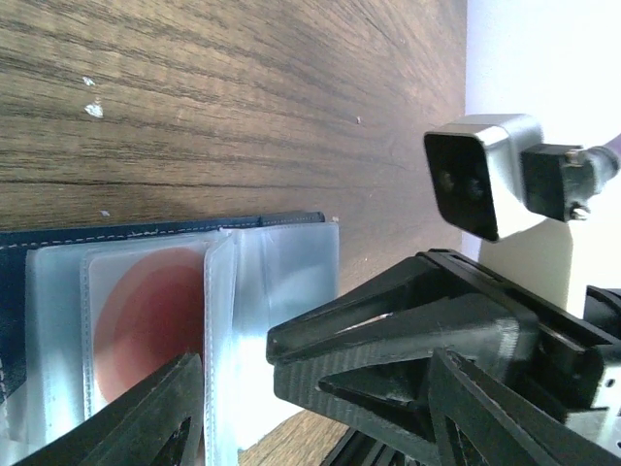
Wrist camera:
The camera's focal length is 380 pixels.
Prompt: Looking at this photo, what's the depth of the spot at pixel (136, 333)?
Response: Roughly 112 millimeters from the viewpoint.

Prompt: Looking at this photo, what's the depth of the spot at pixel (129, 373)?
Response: Roughly 111 millimeters from the viewpoint.

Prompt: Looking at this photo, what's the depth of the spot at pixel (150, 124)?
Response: Roughly 127 millimeters from the viewpoint.

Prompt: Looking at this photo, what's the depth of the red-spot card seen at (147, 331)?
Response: Roughly 114 millimeters from the viewpoint.

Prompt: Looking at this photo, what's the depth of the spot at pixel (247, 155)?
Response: Roughly 171 millimeters from the viewpoint.

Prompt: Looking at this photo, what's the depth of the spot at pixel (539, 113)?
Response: Roughly 626 millimeters from the viewpoint.

